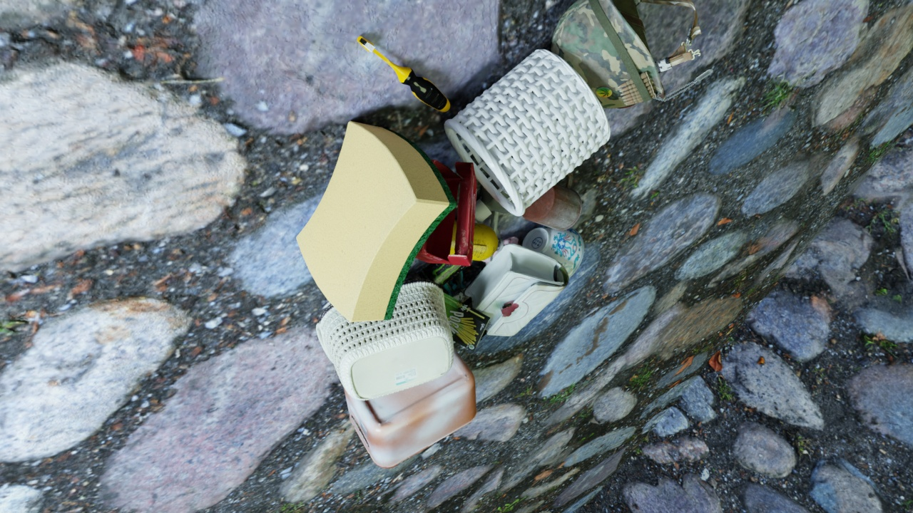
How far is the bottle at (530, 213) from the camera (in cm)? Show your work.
Endpoints: (478, 198), (554, 201)
Actual span ≈ 14.1 cm
Apparent span = √((554 - 478)² + (201 - 198)²) = 76 px
Focal length ≈ 650 px
Depth = focal length · actual span / apparent span = 650 · 14.1 / 76 = 120.6 cm
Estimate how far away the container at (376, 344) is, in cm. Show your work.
Endpoints: (329, 359), (449, 320)
Actual span ≈ 23.2 cm
Apparent span = √((449 - 329)² + (359 - 320)²) = 126 px
Depth = focal length · actual span / apparent span = 650 · 23.2 / 126 = 119.7 cm
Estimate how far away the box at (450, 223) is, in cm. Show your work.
Endpoints: (458, 162), (450, 264)
Actual span ≈ 16.8 cm
Apparent span = √((458 - 450)² + (264 - 162)²) = 102 px
Depth = focal length · actual span / apparent span = 650 · 16.8 / 102 = 107.1 cm
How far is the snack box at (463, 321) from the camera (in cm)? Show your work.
Endpoints: (442, 295), (487, 321)
Actual span ≈ 10.5 cm
Apparent span = √((487 - 442)² + (321 - 295)²) = 52 px
Depth = focal length · actual span / apparent span = 650 · 10.5 / 52 = 131.2 cm
